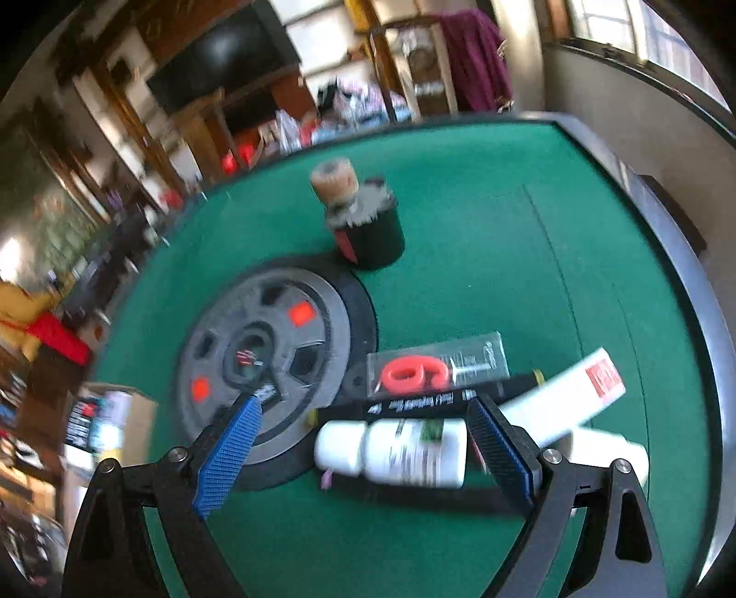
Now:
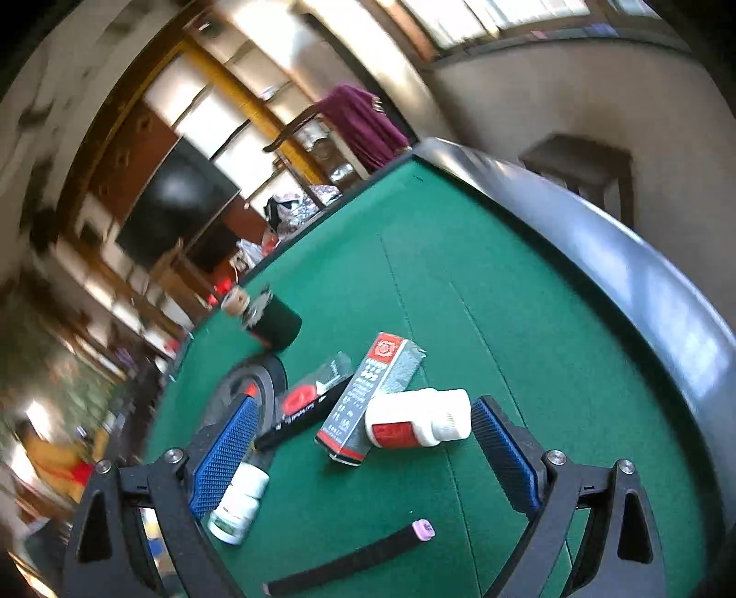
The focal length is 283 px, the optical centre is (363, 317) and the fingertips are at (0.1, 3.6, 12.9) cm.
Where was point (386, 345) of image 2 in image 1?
[604, 370]
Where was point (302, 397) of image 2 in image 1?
[421, 374]
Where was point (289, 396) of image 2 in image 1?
[394, 363]
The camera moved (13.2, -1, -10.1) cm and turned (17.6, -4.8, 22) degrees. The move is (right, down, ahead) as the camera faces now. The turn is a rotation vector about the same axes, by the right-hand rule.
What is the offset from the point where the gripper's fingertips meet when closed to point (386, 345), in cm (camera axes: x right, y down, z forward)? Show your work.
In image 1: (604, 370)
Lens distortion: too large to triangulate
Estimated depth ≈ 21.2 cm
Right of the camera = (x − centre x) × depth / focal length = (386 − 363) × 21.2 / 283 = 1.7 cm
Down from the camera = (y − centre y) × depth / focal length = (345 − 317) × 21.2 / 283 = 2.1 cm
Offset = (right, down, depth) − fingertips = (1.7, 2.1, 21.2) − (0.1, 3.6, 12.9) = (1.6, -1.5, 8.3) cm
Between the fingers? no
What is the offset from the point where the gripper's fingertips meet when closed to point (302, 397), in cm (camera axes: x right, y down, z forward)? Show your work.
In image 1: (421, 374)
Lens distortion: small
Without the rotation = (421, 374) rotated by (-17.6, 4.8, -22) degrees = (491, 438)
Shift in x = 491 − 302 = 189 px
Pixels from centre = 491 − 363 = 128 px
Depth = (focal length × move right − pixels from centre × move ahead) / shift = (283 × 13.2 − 128 × (-10.1)) / 189 = (3735.6 − (-1292.8)) / 189 = 5028.4 / 189 = 26.6 cm
Right of the camera ≈ -6.0 cm
Down from the camera ≈ 7.9 cm
Offset = (right, down, depth) − fingertips = (-6.0, 7.9, 26.6) − (0.1, 3.6, 12.9) = (-6.1, 4.3, 13.7) cm
Between the fingers? no
